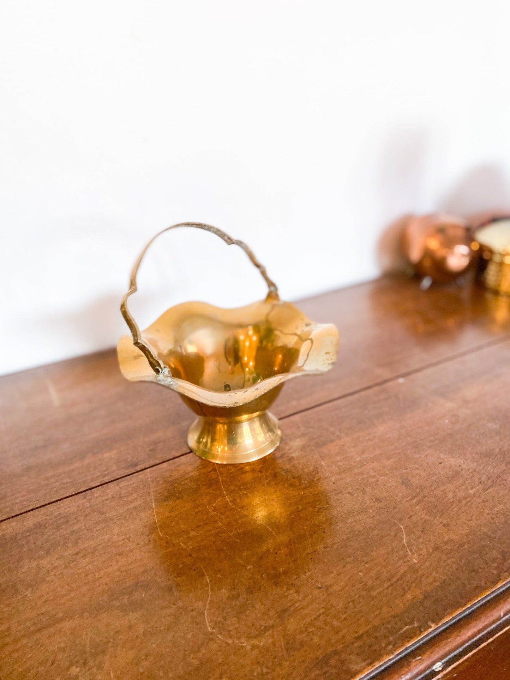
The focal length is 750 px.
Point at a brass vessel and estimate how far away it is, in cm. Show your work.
Position in the image: (227, 361)
Edges: (123, 316), (323, 371)
Span in the image = sqrt((323 - 123)^2 + (371 - 316)^2) = 207 px
Actual span ≈ 11.3 cm
Distance from the camera = focal length * actual span / span in the image = 750 * 11.3 / 207 = 40.9 cm
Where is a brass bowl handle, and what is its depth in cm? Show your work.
Position in the image: (134, 288)
Edges: (130, 328), (241, 241)
Span in the image = sqrt((241 - 130)^2 + (328 - 241)^2) = 141 px
Actual span ≈ 6.8 cm
Distance from the camera = focal length * actual span / span in the image = 750 * 6.8 / 141 = 36.2 cm
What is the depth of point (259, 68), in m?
0.501
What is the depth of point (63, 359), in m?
0.510
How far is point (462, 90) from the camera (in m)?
0.598
